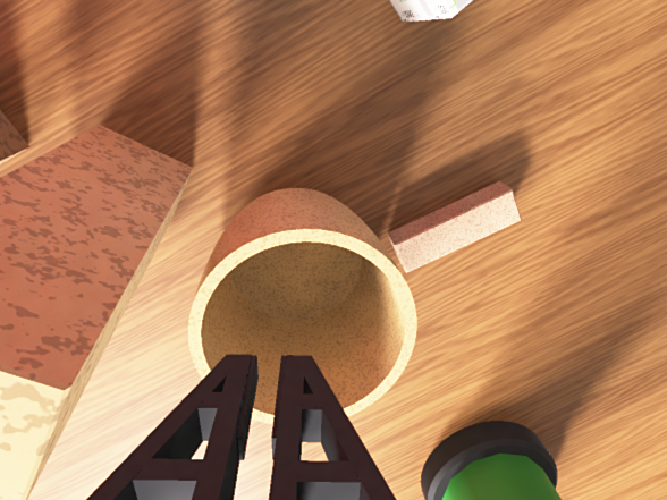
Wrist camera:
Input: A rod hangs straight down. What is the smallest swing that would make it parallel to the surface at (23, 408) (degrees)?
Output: around 90 degrees
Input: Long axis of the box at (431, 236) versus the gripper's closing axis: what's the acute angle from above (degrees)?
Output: around 26 degrees
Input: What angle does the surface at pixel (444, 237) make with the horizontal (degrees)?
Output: around 0 degrees
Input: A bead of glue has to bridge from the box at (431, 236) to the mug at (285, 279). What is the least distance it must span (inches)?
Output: around 0.4 inches
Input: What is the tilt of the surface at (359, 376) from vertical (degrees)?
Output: around 1 degree
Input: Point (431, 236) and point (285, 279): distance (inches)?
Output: around 3.2 inches
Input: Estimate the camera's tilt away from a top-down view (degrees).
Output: around 23 degrees
